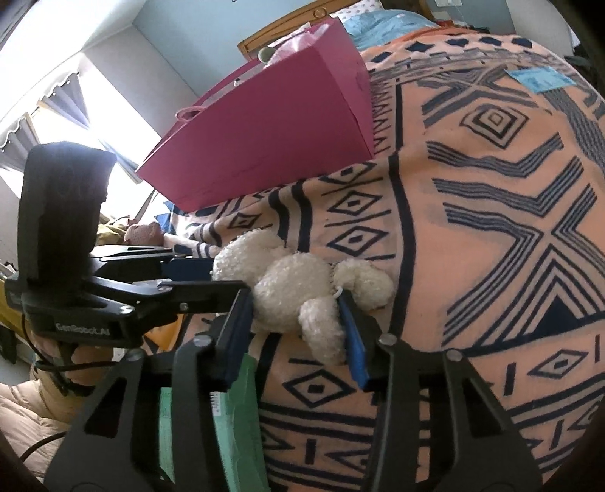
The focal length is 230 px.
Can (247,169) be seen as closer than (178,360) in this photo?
No

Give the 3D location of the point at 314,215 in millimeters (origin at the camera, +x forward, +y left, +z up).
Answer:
(184, -17, 17)

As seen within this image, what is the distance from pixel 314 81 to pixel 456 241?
0.13 metres

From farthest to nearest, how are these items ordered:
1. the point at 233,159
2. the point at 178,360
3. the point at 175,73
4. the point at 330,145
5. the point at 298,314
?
the point at 175,73 → the point at 233,159 → the point at 330,145 → the point at 298,314 → the point at 178,360

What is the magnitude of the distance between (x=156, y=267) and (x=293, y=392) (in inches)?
5.23

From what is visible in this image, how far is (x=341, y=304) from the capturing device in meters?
0.10

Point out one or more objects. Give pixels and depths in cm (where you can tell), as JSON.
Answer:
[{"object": "blue card", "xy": [541, 80]}, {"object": "pink paper bag", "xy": [272, 125], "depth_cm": 16.8}, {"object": "orange patterned blanket", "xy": [473, 246], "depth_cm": 10.1}, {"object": "cream plush toy", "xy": [291, 295], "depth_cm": 10.8}, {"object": "green box", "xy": [235, 416], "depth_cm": 9.6}]

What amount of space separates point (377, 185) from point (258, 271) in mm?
107

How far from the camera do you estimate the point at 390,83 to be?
23.4 cm

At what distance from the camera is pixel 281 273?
11.6 centimetres

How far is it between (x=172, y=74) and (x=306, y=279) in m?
3.14

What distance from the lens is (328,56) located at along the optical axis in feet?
0.41

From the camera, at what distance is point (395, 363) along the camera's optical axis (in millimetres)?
61

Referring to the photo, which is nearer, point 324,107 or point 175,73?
point 324,107

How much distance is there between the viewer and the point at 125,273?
142 mm

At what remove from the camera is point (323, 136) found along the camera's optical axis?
0.17 meters

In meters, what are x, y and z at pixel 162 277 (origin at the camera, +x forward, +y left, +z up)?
(0.161, 0.103, -0.032)

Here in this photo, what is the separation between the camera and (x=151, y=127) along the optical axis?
194.7 cm
